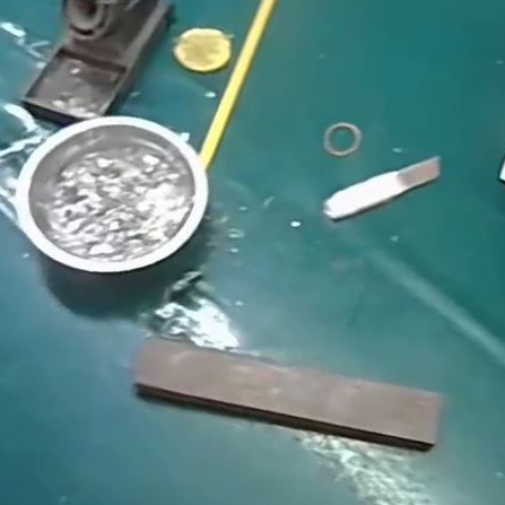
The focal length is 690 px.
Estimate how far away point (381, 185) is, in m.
0.551
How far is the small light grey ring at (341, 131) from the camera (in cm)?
57.4
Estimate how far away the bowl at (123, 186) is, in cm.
51.6
